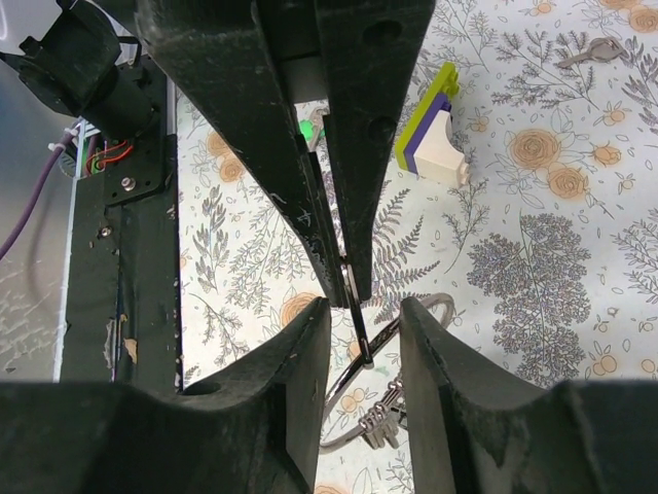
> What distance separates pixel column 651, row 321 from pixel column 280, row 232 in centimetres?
29.9
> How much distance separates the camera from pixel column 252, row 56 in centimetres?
8.5
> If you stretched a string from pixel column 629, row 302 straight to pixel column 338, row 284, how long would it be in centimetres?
24.9
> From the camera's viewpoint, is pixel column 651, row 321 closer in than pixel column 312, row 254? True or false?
false
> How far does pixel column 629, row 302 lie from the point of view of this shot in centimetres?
29.4
